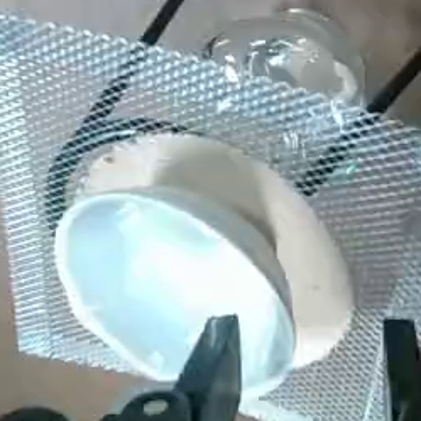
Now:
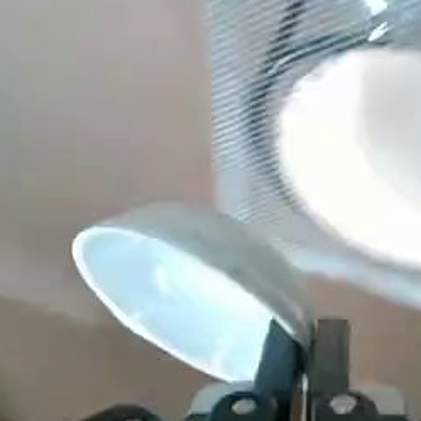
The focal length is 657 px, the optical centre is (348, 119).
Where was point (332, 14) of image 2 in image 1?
[128, 99]
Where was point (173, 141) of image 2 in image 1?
hidden
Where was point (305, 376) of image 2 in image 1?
on the gripper
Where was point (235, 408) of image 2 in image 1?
on the gripper
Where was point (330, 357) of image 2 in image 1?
on the gripper
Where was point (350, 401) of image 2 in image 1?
on the gripper
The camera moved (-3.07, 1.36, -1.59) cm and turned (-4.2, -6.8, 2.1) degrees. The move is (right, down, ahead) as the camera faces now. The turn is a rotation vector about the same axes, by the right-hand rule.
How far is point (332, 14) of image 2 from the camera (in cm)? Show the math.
Same point in image 1: (128, 99)
Lens distortion: small
With the camera's turn undone = (128, 99) rotated by (4.2, 6.8, -2.1) degrees = (210, 58)
Shift in x = 210 − 332 = -122 px
Pixels from centre = 210 − 348 = -138 px
Depth = (focal length × move right − pixels from centre × move ahead) / shift = (657 × (-3.07) − (-138) × (-1.59)) / (-122) = (-2016.99 − 219.42) / (-122) = -2236.41 / (-122) = 18.3 cm
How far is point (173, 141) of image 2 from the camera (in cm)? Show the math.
Same point in image 1: hidden, so can't triangulate
Depth by eye ≈ 42.3 cm
